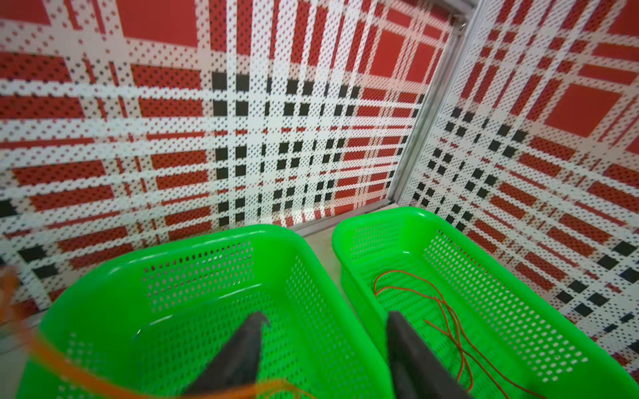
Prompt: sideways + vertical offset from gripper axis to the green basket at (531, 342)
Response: right by 318 mm, down by 253 mm

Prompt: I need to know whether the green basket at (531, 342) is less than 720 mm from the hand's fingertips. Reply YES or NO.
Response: YES

